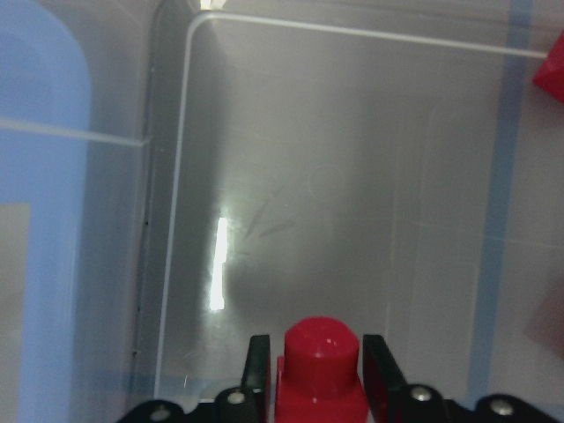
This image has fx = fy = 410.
The Euclidean distance from the gripper fingertips to the red block @ [318, 382] is 3 cm.
